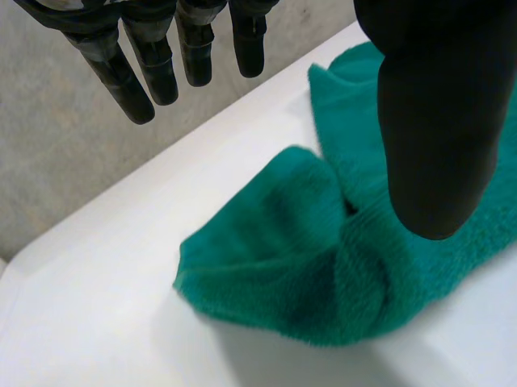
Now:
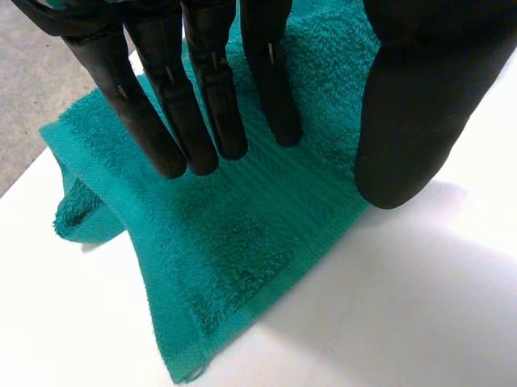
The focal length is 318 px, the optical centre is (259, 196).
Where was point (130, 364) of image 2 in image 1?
[183, 323]
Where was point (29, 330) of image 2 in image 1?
[124, 278]
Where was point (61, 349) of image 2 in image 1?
[142, 297]
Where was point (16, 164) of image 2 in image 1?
[142, 155]
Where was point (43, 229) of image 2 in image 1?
[148, 210]
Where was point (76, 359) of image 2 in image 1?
[149, 307]
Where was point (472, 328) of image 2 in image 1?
[397, 375]
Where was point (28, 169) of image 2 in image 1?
[148, 161]
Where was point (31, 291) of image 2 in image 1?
[130, 251]
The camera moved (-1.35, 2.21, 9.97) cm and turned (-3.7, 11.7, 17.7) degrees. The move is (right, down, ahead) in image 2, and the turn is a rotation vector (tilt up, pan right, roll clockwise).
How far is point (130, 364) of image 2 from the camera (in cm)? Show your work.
In image 1: (183, 323)
Lens distortion: small
With the camera's turn undone = (183, 323) rotated by (3.7, -11.7, -17.7) degrees = (156, 334)
Disparity in y = 334 - 364 = -30 px
Pixels from centre = 334 - 196 = 138 px
Depth = (focal length × move down - pixels from centre × move ahead) / disparity = (318 × 2.21 - 138 × 9.97) / (-30) = (702.78 - 1375.86) / (-30) = -673.08 / (-30) = 22.4 cm
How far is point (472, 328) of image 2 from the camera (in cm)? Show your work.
In image 1: (397, 375)
Lens distortion: small
With the camera's turn undone = (397, 375) rotated by (3.7, -11.7, -17.7) degrees = (362, 302)
Disparity in x = 362 - 472 = -110 px
Pixels from centre = 362 - 259 = 103 px
Depth = (focal length × move right - pixels from centre × move ahead) / disparity = (318 × (-1.35) - 103 × 9.97) / (-110) = (-429.3 - 1026.91) / (-110) = -1456.21 / (-110) = 13.2 cm
